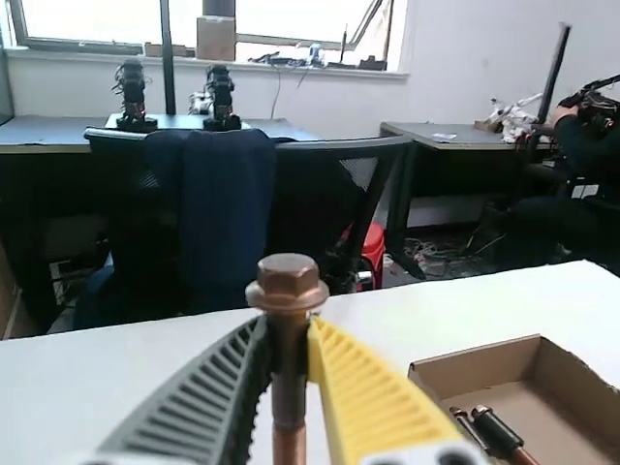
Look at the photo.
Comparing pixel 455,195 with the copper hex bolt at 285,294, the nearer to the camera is the copper hex bolt at 285,294.
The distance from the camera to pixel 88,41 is 181 cm.
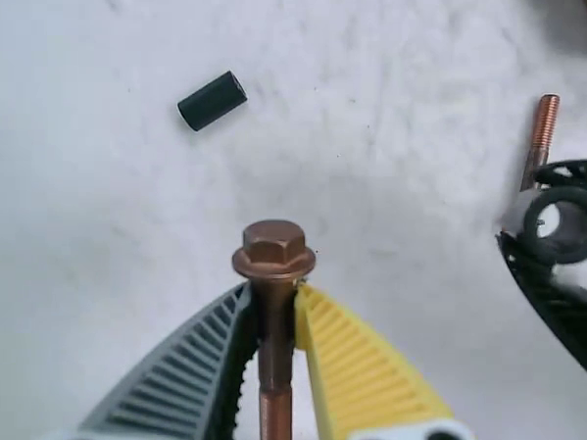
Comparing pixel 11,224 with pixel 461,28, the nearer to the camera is pixel 461,28.
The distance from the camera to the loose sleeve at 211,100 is 25 cm.
